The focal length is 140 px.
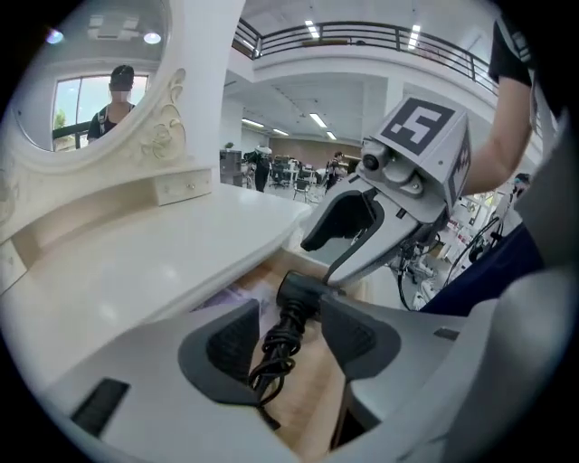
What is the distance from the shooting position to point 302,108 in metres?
3.214

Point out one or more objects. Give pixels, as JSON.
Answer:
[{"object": "coiled black cord", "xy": [279, 348]}, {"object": "open drawer", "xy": [311, 398]}]

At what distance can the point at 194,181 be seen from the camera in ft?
1.066

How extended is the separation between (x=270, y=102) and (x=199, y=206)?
4.352 metres

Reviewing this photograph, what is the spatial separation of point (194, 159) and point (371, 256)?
575 mm

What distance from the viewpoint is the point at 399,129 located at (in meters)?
0.085

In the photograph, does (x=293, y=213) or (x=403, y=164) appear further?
(x=293, y=213)

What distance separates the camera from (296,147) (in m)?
4.582

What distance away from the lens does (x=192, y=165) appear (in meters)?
0.302

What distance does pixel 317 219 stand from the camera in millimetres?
157

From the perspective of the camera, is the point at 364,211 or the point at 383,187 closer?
the point at 383,187

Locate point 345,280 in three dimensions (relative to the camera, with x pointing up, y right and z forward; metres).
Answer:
(-0.042, 0.047, 0.102)

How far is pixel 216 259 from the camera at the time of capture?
165 mm

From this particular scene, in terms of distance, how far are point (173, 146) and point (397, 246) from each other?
22.03 inches

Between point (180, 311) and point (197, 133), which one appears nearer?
point (180, 311)

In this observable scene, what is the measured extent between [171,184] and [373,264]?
1.401ft

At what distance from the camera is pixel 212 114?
394mm

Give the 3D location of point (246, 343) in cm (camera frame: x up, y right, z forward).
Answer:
(-7.2, -2.6, 6.8)
